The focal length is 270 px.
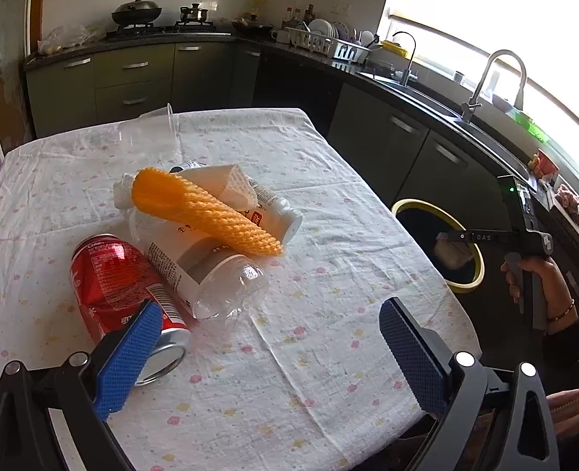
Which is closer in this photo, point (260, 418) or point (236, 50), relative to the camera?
point (260, 418)

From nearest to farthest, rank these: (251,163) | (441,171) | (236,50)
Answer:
(251,163) < (441,171) < (236,50)

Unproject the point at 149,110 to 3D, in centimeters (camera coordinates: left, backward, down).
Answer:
(79.7, -128.2, -72.6)

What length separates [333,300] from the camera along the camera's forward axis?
257 millimetres

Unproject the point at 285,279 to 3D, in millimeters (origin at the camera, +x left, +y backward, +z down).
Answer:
(4, -261, 43)

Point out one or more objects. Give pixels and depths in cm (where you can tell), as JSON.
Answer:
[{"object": "table", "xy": [314, 422], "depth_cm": 17.1}, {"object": "orange foam net sleeve", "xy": [200, 212]}, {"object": "clear plastic bottle", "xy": [209, 278]}, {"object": "clear plastic cup", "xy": [152, 129]}, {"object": "white bottle", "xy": [275, 212], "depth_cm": 26.1}, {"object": "dented red cola can", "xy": [118, 286], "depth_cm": 15.5}]

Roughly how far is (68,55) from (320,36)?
1333 mm

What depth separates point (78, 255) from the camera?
15.7 centimetres

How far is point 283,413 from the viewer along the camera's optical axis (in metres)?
0.172

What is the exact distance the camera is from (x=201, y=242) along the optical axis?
0.636 feet

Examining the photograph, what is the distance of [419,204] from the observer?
0.529 metres

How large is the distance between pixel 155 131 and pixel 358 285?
0.387m

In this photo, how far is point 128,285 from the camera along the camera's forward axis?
16.0 centimetres

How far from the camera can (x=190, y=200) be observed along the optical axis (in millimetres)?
139

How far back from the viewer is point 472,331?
0.874ft

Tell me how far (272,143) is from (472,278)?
0.459 meters

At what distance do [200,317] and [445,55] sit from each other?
5.113 ft

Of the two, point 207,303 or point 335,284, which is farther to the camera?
point 335,284
